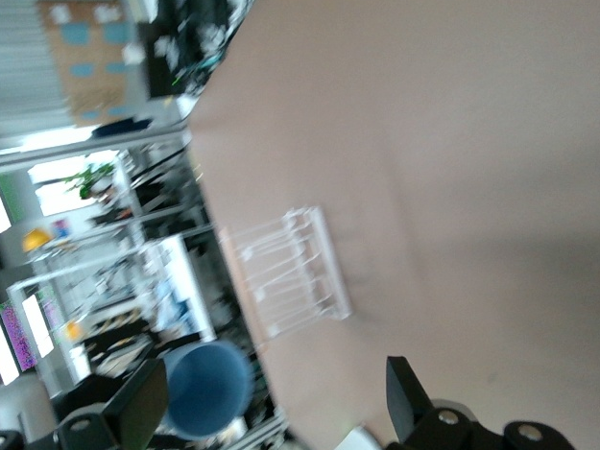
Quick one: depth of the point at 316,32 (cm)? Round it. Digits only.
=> 58
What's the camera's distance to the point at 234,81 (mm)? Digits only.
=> 892
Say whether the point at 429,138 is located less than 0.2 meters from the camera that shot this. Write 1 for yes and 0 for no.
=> 0
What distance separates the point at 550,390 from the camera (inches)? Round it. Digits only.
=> 16
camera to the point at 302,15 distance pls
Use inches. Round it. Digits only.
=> 24
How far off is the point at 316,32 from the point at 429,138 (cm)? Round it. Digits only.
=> 27
